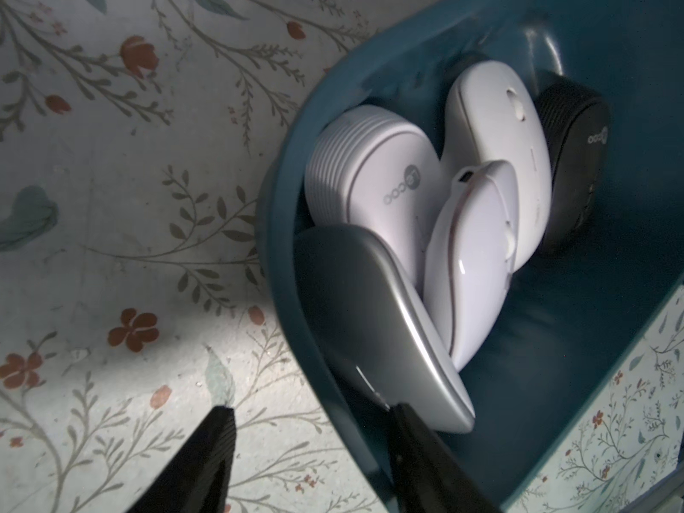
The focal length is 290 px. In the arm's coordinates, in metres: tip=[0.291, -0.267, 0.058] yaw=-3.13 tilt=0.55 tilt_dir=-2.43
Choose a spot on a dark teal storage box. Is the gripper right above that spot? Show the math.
Dark teal storage box: at (585, 300)
Going straight down, the gripper lands at: (267, 358)
Gap right in the picture ≈ 0.173 m
Gap up in the picture ≈ 0.017 m
Picture right, in the arm's axes = (cos(yaw), sin(yaw)) = (cos(-3.13), sin(-3.13)) = (-1.000, -0.012)
Picture up, in the arm's axes = (-sin(yaw), cos(yaw)) = (0.012, -1.000)
Move = gap right × picture right + gap up × picture up = 0.173 × (-1.000, -0.012) + 0.017 × (0.012, -1.000) = (-0.173, -0.019) m
Target = tip + move = (0.291, -0.267) + (-0.173, -0.019) = (0.118, -0.286) m
Distance to move = √((-0.173)² + (-0.019)²) = 0.174 m
Lined up (within 0.02 m)? 0.174 ≥ 0.02, so no
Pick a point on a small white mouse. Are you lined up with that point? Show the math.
Small white mouse: at (471, 250)
Going straight down, the gripper lands at: (267, 358)
Gap right in the picture ≈ 0.053 m
Gap up in the picture ≈ 0.051 m
Picture right, in the arm's axes = (cos(yaw), sin(yaw)) = (cos(-3.13), sin(-3.13)) = (-1.000, -0.012)
Picture up, in the arm's axes = (-sin(yaw), cos(yaw)) = (0.012, -1.000)
Move = gap right × picture right + gap up × picture up = 0.053 × (-1.000, -0.012) + 0.051 × (0.012, -1.000) = (-0.052, -0.052) m
Target = tip + move = (0.291, -0.267) + (-0.052, -0.052) = (0.239, -0.319) m
Distance to move = √((-0.052)² + (-0.052)²) = 0.074 m
Lined up (within 0.02 m)? 0.074 ≥ 0.02, so no
